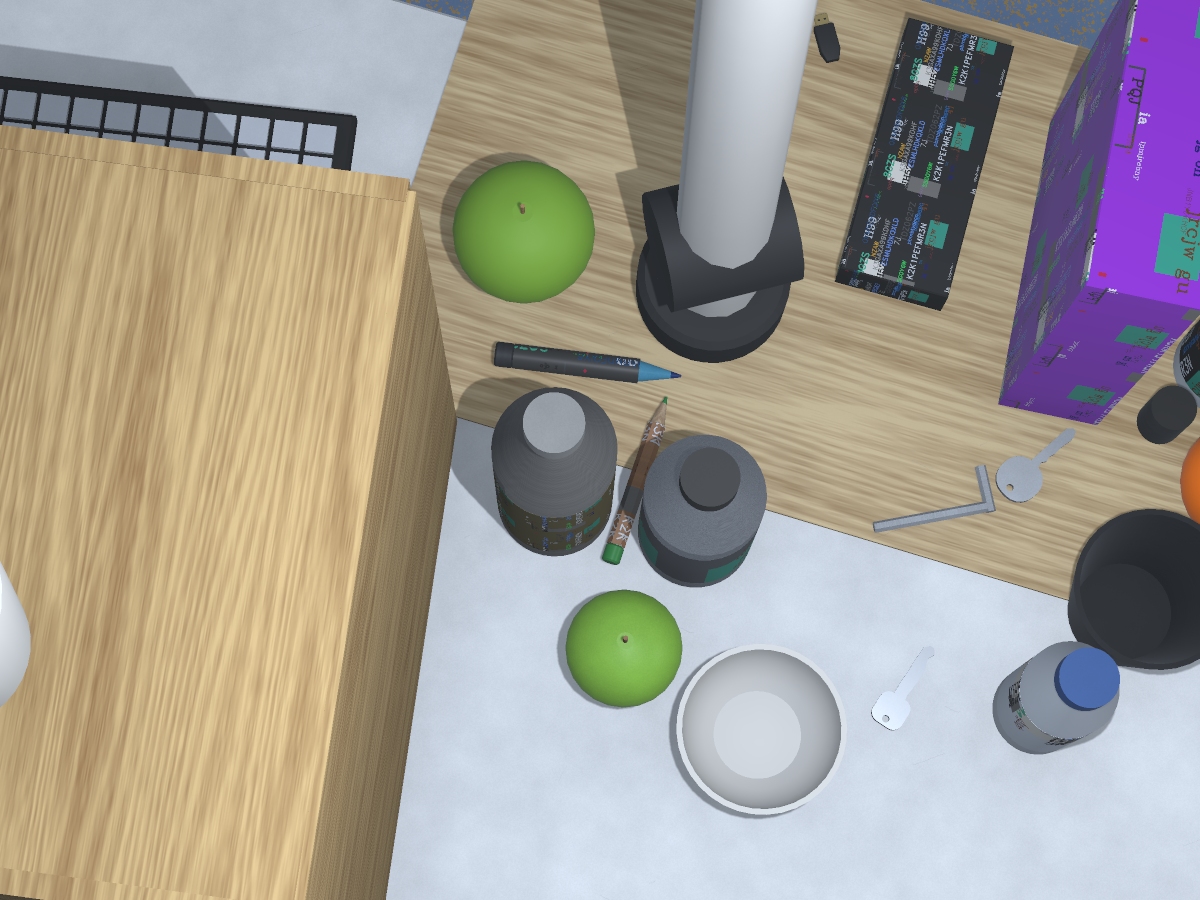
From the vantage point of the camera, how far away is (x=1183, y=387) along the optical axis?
1.38m

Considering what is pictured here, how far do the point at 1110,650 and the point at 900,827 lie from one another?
0.507 feet

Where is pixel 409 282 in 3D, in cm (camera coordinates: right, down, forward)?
(-7.8, -6.8, 100.9)

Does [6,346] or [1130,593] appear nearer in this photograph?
[6,346]

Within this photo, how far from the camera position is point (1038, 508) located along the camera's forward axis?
4.505 feet

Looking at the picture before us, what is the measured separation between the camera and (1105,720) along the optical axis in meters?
1.25

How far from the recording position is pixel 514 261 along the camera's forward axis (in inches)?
52.44

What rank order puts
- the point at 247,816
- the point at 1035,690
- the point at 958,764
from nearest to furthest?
the point at 247,816 → the point at 1035,690 → the point at 958,764

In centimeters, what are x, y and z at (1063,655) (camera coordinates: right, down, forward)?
(23.2, 10.3, 124.0)

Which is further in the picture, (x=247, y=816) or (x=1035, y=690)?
(x=1035, y=690)

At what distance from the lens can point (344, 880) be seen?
1072 millimetres

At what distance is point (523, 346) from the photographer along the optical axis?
137.6 centimetres

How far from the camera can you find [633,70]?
1.43 metres

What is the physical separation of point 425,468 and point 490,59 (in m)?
0.32

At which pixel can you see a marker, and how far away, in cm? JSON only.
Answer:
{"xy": [577, 363], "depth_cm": 137.3}

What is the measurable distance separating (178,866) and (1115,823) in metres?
0.60

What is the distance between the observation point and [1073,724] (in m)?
1.24

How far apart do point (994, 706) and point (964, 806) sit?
2.22 inches
